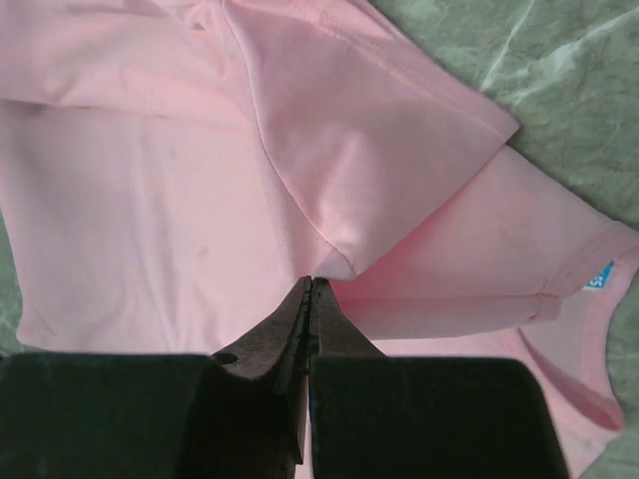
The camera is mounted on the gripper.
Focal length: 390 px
Operator: Range to the surface at (323, 202)?
Robot: 187 millimetres.
Operator: how about the surface at (157, 81), is it farther than 100 millimetres from the camera
Yes or no?
Robot: Yes.
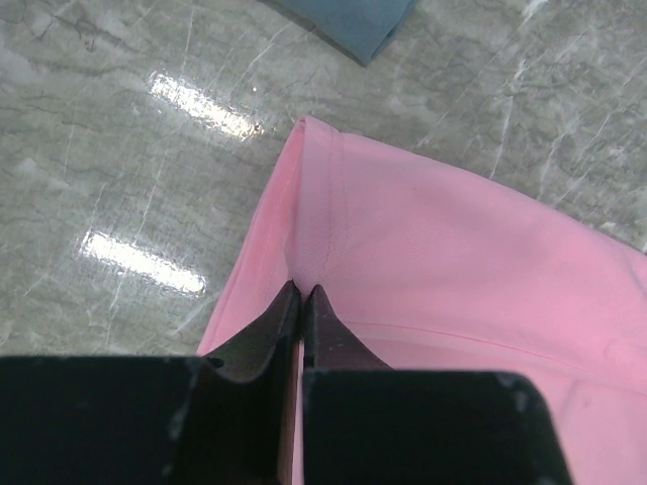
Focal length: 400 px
Operator: Range to the surface at (496, 133)?
Robot: 220 millimetres.
Operator: how about the surface at (62, 412), is it farther than 20 millimetres from the camera
Yes or no?
Robot: Yes.
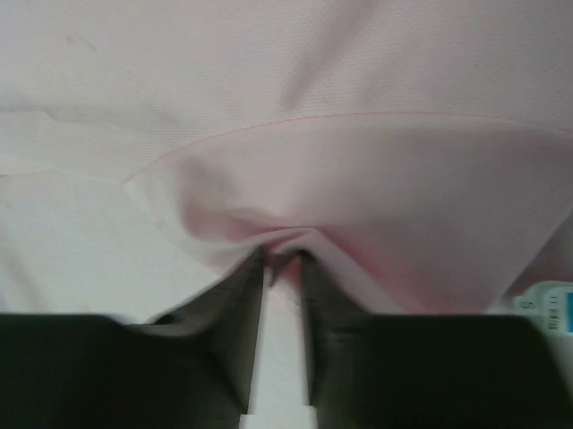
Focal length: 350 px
Operator: Range to the surface at (481, 260)?
Robot: 128 millimetres.
Operator: how about the surface at (256, 301), is it farther than 200 millimetres from the camera
Yes or no?
Robot: No.
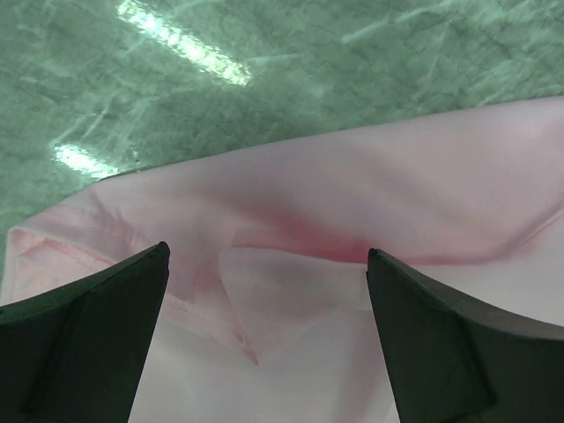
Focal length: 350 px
Operator: Range to the surface at (33, 156)?
Robot: 161 millimetres.
Operator: how about the surface at (340, 171), is it farther than 100 millimetres from the camera
Yes or no?
Robot: Yes.
